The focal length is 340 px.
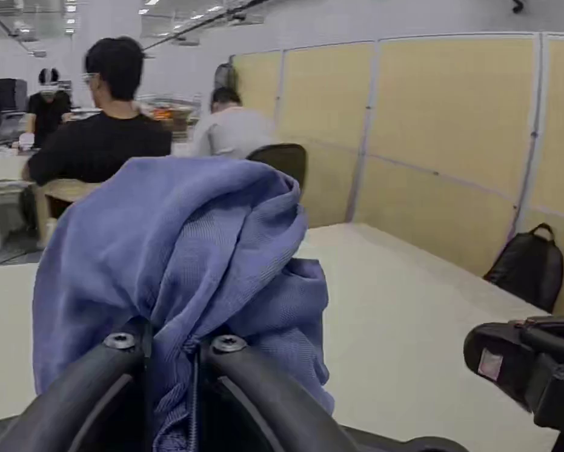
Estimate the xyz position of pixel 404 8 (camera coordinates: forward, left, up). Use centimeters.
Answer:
(681.4, -321.3, 479.6)

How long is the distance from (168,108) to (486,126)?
6.268m

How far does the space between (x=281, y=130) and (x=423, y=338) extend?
2135mm

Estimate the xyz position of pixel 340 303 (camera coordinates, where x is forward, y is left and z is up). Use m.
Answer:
(0.970, -0.169, -0.218)

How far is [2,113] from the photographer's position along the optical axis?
2.859 m

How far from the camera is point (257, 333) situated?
4.28 inches

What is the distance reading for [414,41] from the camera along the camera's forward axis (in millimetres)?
1591

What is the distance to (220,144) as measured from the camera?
5.402 ft

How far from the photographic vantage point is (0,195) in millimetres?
1478

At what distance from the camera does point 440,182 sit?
1608 millimetres

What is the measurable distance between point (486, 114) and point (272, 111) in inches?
70.13

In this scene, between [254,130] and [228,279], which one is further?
[254,130]

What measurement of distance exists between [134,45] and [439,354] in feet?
4.242

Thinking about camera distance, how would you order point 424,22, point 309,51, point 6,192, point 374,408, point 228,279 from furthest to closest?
point 424,22, point 309,51, point 6,192, point 374,408, point 228,279

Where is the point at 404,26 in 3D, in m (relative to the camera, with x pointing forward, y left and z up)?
(6.917, -3.132, 4.351)

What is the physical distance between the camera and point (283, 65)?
2.569 m

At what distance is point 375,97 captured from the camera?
187.7 cm

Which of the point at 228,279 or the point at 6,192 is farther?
the point at 6,192

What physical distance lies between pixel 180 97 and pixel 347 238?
656.7 centimetres

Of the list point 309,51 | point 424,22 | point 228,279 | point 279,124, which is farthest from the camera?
point 424,22

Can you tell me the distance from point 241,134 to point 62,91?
2138mm

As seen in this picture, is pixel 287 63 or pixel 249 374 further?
pixel 287 63

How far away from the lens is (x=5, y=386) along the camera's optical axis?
46.7cm
